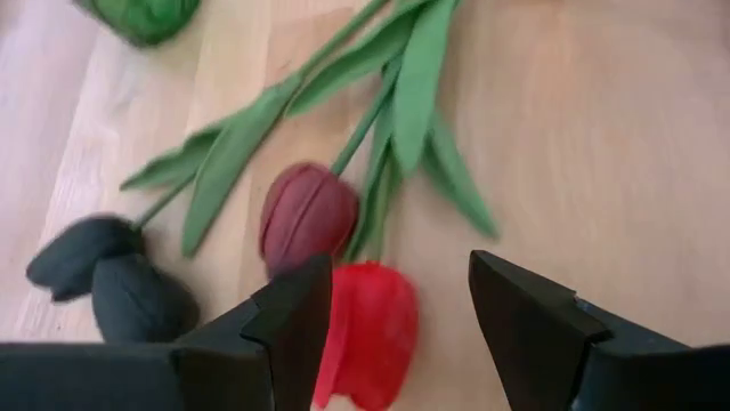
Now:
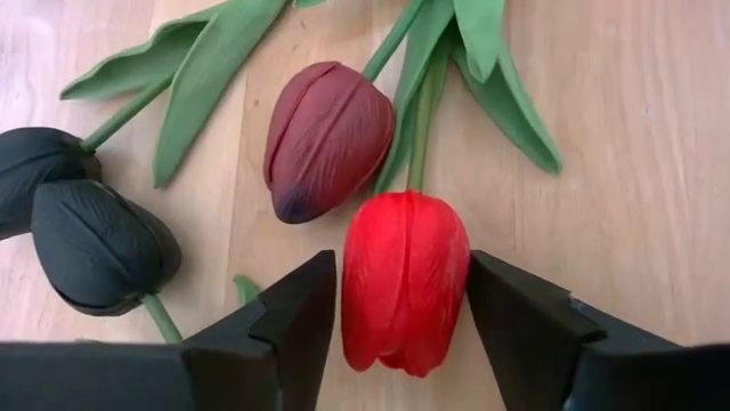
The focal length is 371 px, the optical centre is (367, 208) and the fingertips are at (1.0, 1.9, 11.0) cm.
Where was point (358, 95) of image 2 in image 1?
[323, 189]
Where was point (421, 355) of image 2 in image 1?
[369, 396]
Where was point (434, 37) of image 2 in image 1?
[387, 137]
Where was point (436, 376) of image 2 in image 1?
out of view
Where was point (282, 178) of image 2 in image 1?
[270, 254]
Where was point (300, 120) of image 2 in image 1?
[281, 210]
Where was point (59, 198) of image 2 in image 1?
[111, 271]
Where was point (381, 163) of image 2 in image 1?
[351, 238]
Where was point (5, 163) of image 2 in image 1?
[77, 245]
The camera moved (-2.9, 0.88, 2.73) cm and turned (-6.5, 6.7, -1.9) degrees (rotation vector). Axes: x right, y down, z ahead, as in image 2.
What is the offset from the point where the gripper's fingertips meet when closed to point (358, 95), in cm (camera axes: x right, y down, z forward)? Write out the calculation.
Same point in image 1: (323, 189)
Lens distortion: small
Without the rotation = (323, 189) rotated by (6.5, -6.7, 1.9) degrees = (279, 143)
Disparity in x = 279 − 358 = -79 px
Pixels from centre = 279 − 367 = -88 px
Depth = (focal length × move right − pixels from centre × move ahead) ÷ disparity = (371 × (-2.9) − (-88) × 2.73) ÷ (-79) = (-1075.9 − (-240.24)) ÷ (-79) = -835.66 ÷ (-79) = 10.6 cm
Right of the camera = (x − centre x) × depth ÷ focal length = (358 − 367) × 10.6 ÷ 371 = -0.3 cm
Down from the camera = (y − centre y) × depth ÷ focal length = (95 − 208) × 10.6 ÷ 371 = -3.2 cm
From the fingertips = (right, down, depth) − fingertips = (-0.3, -3.2, 10.6) − (1.0, 1.9, 11.0) = (-1.3, -5.1, -0.4) cm
If I closed now, would that point be between the fingertips? no
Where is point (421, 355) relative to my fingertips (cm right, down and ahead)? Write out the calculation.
Same point in image 1: (369, 396)
Lens distortion: small
Without the rotation = (369, 396) rotated by (6.5, -6.7, 1.9) degrees = (321, 346)
Disparity in x = 321 − 421 = -100 px
Pixels from centre = 321 − 367 = -46 px
Depth = (focal length × move right − pixels from centre × move ahead) ÷ disparity = (371 × (-2.9) − (-46) × 2.73) ÷ (-100) = (-1075.9 − (-125.58)) ÷ (-100) = -950.32 ÷ (-100) = 9.5 cm
Right of the camera = (x − centre x) × depth ÷ focal length = (421 − 367) × 9.5 ÷ 371 = 1.4 cm
Down from the camera = (y − centre y) × depth ÷ focal length = (355 − 208) × 9.5 ÷ 371 = 3.8 cm
From the fingertips = (right, down, depth) − fingertips = (1.4, 3.8, 9.5) − (1.0, 1.9, 11.0) = (0.4, 1.9, -1.5) cm
If I closed now, would that point be between the fingertips? maybe
